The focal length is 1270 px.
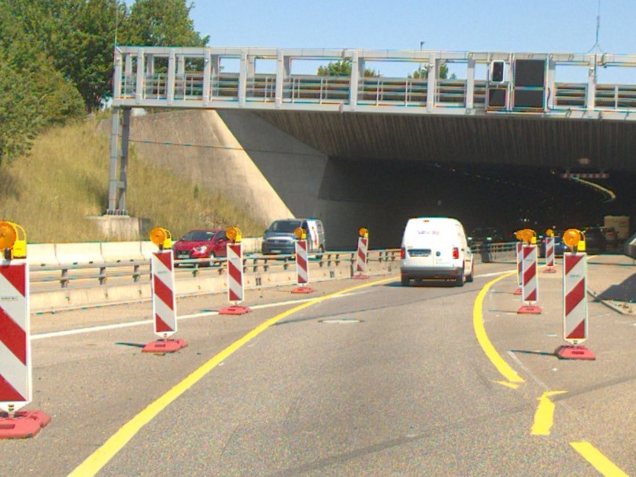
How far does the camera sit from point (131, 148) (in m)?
73.9

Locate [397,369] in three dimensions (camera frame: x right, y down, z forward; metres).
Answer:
(0.88, 1.39, 14.16)

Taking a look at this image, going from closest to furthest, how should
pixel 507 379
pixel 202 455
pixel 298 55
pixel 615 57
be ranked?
pixel 202 455, pixel 507 379, pixel 615 57, pixel 298 55

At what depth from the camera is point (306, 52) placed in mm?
59390

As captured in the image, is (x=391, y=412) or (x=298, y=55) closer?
(x=391, y=412)

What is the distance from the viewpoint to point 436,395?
470 inches

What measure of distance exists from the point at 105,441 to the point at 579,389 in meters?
5.09

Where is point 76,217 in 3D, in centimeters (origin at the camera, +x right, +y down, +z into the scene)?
(-1110, -93, 5873)

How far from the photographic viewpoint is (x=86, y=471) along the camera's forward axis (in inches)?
314

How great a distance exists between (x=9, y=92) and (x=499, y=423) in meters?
60.2

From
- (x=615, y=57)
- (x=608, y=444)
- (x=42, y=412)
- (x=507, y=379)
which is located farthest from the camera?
(x=615, y=57)

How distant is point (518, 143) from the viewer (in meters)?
78.2

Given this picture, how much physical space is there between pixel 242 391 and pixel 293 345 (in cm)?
509

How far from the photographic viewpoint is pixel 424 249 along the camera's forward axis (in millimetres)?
34295

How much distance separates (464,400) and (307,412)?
5.56 ft

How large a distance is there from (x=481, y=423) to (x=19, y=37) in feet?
202

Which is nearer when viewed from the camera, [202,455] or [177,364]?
[202,455]

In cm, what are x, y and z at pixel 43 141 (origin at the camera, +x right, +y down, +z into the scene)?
(-1458, -495, 6791)

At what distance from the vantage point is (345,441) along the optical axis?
9.19 m

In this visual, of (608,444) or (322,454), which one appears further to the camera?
(608,444)

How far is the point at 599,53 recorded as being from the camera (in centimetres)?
5592

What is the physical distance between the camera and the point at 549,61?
56.1 metres

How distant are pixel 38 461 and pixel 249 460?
136cm
